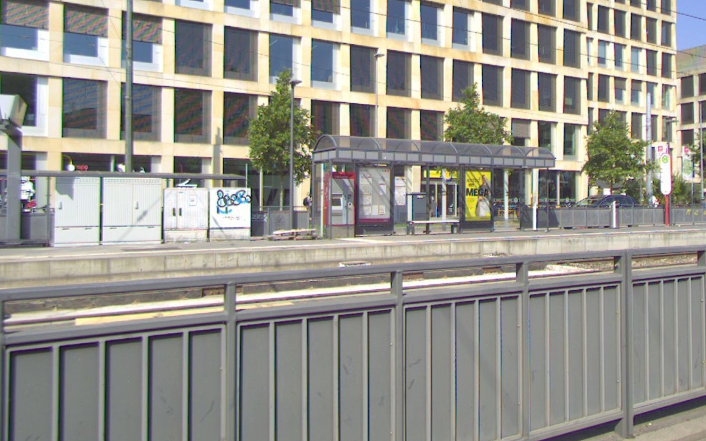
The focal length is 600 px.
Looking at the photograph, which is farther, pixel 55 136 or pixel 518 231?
pixel 55 136

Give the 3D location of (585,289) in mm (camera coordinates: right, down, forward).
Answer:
(2905, 832, 7334)

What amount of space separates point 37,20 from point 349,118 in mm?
17694

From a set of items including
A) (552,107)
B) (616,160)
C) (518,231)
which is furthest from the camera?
(552,107)

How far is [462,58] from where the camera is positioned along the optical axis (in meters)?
42.7

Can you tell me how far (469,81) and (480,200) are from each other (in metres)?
15.7

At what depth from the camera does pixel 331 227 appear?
18.4 m

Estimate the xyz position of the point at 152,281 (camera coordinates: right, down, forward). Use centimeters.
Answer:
(-364, 105, 1143)

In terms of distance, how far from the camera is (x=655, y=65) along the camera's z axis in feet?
224

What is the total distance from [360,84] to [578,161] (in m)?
20.5

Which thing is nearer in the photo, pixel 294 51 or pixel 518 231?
pixel 518 231

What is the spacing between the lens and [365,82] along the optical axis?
1550 inches

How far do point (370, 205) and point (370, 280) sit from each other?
7.76m

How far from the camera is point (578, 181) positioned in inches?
1898

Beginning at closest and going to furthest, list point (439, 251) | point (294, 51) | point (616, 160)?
point (439, 251), point (294, 51), point (616, 160)

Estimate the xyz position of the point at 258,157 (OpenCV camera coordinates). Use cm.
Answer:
(-454, -296, 2958)

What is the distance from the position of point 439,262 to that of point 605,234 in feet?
23.0

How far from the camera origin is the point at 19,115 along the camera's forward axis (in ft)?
102

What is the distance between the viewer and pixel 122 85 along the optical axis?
1112 inches

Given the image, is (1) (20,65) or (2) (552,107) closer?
(1) (20,65)

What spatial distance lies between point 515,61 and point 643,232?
93.5 feet

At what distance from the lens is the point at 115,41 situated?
32564 millimetres

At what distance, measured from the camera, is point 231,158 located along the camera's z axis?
4199 centimetres
